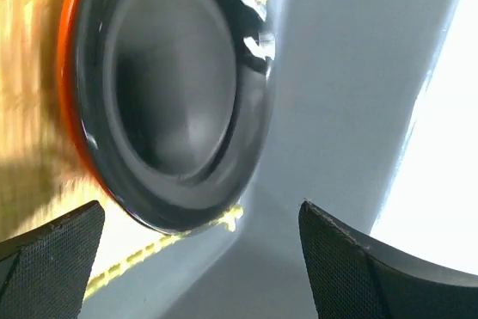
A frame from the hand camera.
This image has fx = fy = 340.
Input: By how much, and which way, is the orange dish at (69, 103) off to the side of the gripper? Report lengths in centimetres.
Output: 4.5 left
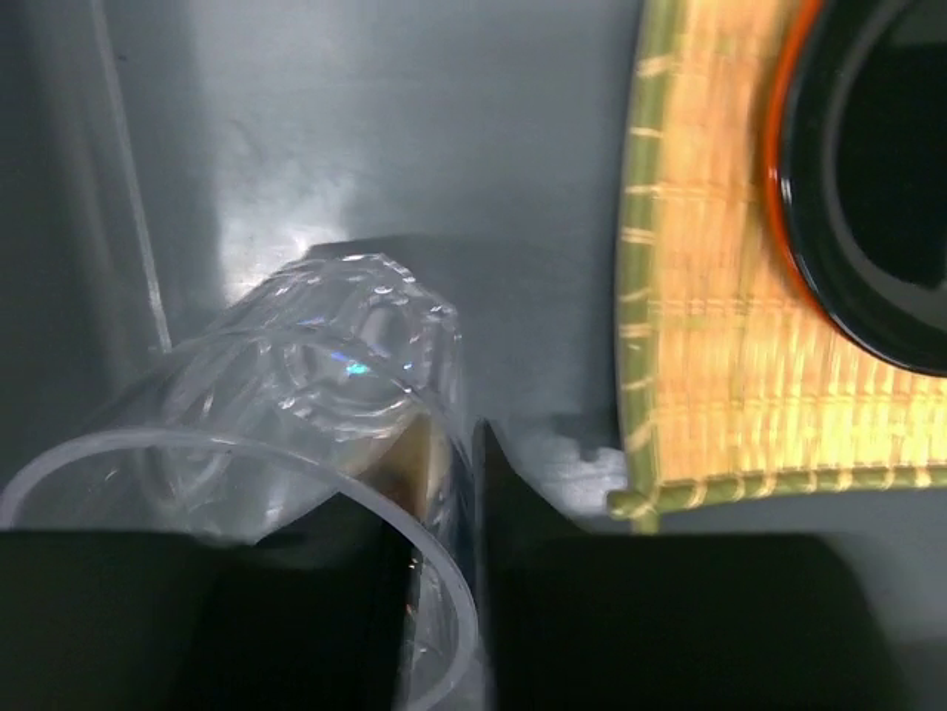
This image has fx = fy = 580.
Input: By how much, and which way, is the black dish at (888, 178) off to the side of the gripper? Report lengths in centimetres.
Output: 13.2 right
